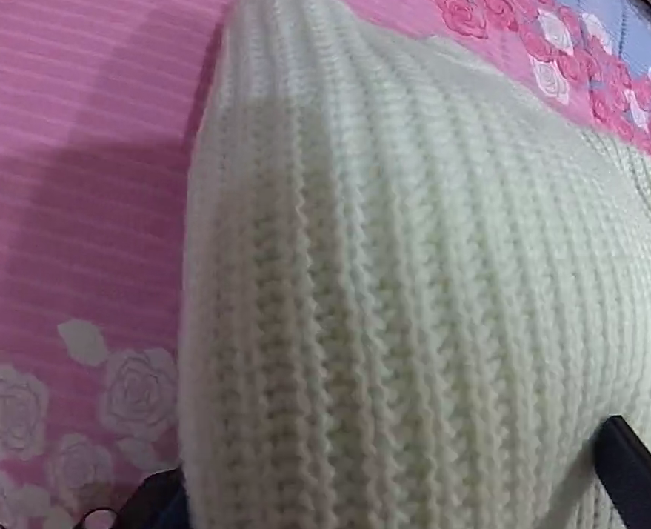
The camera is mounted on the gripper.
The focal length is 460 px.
Question: The folded cream knit sweater @ [417, 255] nearer to the lens than point [552, 65]? (yes/no)
Answer: Yes

Question: More than 18cm between the camera and point [368, 253]? (yes/no)
Answer: No

Question: Report the point-to-point distance between point [609, 461] and the folded cream knit sweater @ [417, 255]. Use cm. Reply in plain English.
Answer: Just about 6.5cm.

Question: Estimate how far from the lens point [75, 278] is. Use cm. Reply in plain English.
Answer: Approximately 11.2cm.

Question: Which would the camera see as farther away: point [187, 13] or point [621, 351]? Reply in plain English.
Answer: It would be point [187, 13].

Question: How far away does point [609, 461] sit from the point where this was shot in cm? Reply in plain English.
Answer: Roughly 8.0cm from the viewpoint.

